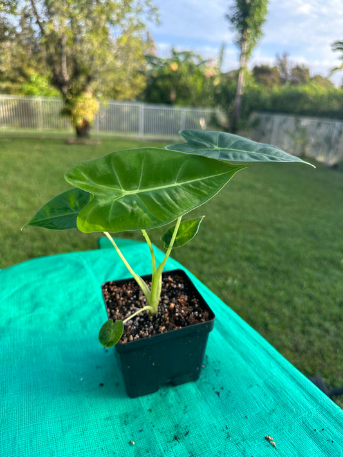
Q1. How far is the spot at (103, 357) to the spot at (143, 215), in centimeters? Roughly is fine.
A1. Approximately 21 centimeters.

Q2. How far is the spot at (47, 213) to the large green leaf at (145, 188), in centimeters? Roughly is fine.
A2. Approximately 14 centimeters.

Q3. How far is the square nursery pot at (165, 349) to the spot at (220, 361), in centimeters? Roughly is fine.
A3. Approximately 9 centimeters.

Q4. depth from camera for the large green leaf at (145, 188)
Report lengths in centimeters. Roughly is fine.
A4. That's 33 centimeters.

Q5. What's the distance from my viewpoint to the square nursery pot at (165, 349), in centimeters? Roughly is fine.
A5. It's 39 centimeters away.

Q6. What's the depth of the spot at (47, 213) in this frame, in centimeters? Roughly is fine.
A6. Roughly 41 centimeters.

